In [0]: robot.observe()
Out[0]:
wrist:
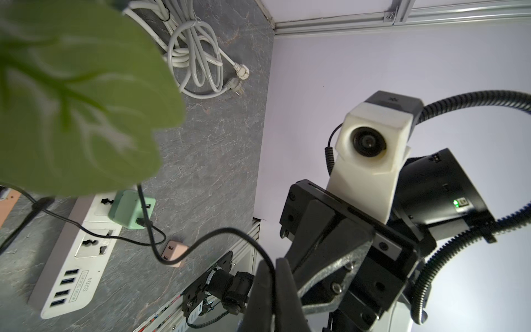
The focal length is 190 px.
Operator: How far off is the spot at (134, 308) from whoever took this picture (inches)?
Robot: ~13.3 inches
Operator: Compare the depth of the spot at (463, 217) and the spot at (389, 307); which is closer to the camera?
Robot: the spot at (389, 307)
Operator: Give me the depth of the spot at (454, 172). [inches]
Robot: ~5.8 inches
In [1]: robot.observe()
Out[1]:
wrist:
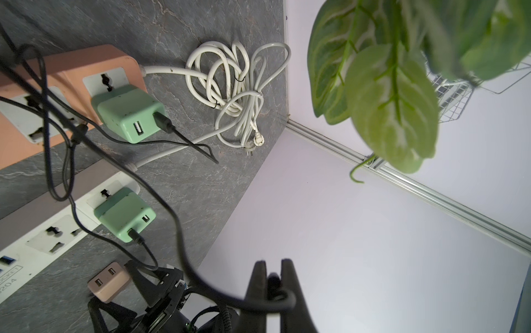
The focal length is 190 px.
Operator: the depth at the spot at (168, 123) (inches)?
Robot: ~6.6 inches
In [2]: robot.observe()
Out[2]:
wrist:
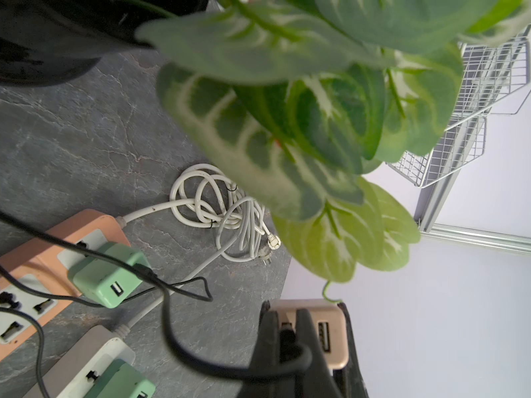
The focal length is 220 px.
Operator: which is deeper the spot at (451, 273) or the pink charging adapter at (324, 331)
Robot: the spot at (451, 273)
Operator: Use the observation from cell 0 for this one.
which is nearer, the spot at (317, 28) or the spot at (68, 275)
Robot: the spot at (68, 275)
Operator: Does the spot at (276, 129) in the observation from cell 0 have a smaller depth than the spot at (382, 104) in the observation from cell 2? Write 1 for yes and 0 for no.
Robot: 0
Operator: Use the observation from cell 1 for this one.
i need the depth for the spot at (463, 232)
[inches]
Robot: ~26.1 inches
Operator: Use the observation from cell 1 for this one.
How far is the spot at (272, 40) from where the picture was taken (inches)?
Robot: ~16.4 inches
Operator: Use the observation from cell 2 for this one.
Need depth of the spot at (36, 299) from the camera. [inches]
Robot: ~7.1 inches
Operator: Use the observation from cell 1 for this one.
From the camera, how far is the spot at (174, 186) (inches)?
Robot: ~13.9 inches
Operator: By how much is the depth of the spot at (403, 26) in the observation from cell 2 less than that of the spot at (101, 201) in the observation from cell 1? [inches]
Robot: 5.5 inches
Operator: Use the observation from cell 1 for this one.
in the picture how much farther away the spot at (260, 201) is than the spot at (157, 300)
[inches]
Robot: ~20.2 inches
